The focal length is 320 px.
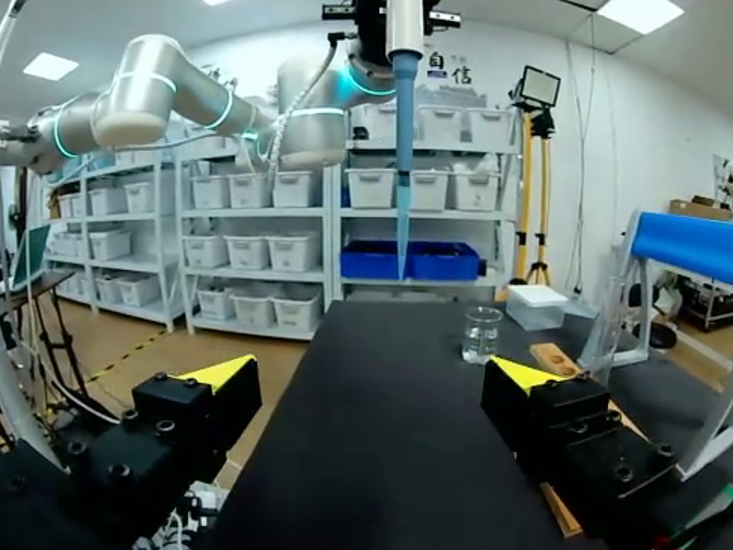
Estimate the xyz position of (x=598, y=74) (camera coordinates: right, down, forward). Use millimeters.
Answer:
(2164, -1807, 1909)

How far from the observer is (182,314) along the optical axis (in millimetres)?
2535

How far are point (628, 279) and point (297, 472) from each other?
1.710 feet

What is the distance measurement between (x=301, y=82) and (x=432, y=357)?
48.4cm

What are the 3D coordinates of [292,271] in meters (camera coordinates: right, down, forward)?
(-0.482, -0.017, 2.044)

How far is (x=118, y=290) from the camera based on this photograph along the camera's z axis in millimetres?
2349

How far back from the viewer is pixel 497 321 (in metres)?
0.47

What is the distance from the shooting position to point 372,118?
1.75 m

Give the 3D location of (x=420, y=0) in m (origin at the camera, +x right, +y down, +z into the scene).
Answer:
(0.036, -0.182, 0.151)

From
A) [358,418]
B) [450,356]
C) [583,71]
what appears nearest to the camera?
[358,418]

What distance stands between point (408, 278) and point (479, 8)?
7.280ft

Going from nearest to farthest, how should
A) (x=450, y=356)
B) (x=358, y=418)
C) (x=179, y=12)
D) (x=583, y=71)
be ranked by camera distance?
(x=358, y=418)
(x=450, y=356)
(x=179, y=12)
(x=583, y=71)

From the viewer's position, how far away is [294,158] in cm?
43.5

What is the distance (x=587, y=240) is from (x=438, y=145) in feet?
5.46

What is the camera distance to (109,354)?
66.86 inches

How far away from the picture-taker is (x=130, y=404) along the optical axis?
4.172ft

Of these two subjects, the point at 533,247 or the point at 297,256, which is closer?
the point at 297,256

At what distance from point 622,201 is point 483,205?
1703 mm

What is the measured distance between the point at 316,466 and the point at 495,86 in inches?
106.48

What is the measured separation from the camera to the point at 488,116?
168.1cm

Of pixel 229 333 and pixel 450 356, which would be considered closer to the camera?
pixel 450 356

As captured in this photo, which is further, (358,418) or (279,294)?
(279,294)

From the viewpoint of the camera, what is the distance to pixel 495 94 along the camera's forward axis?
6.876ft
